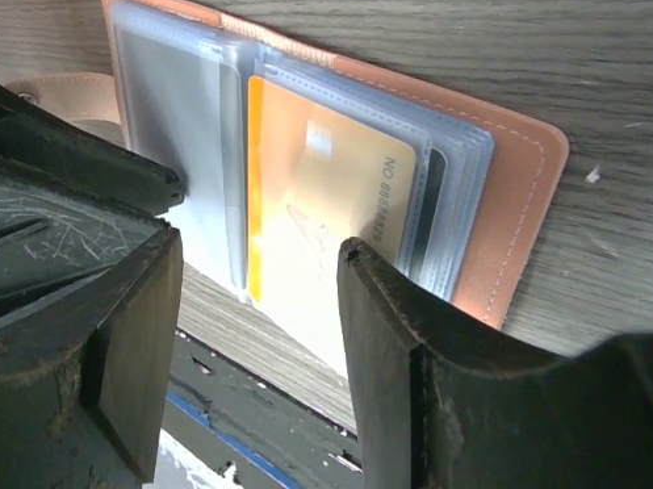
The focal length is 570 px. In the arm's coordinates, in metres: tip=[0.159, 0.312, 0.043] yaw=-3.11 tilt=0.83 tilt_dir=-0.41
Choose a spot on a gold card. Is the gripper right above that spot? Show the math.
Gold card: at (331, 170)
Spot straight below the gripper: (313, 214)
Offset right in the picture ≈ 0.005 m
Offset up in the picture ≈ 0.016 m
Picture right, in the arm's axes = (cos(yaw), sin(yaw)) = (cos(-3.11), sin(-3.11)) = (-1.000, -0.032)
Picture up, in the arm's axes = (-sin(yaw), cos(yaw)) = (0.032, -1.000)
Move = offset right × picture right + offset up × picture up = 0.005 × (-1.000, -0.032) + 0.016 × (0.032, -1.000) = (-0.004, -0.016) m
Goal = tip + move = (0.159, 0.312) + (-0.004, -0.016) = (0.155, 0.296) m
Distance to move = √((-0.004)² + (-0.016)²) = 0.016 m
Lined up (within 0.02 m)? 0.016 < 0.02, so yes
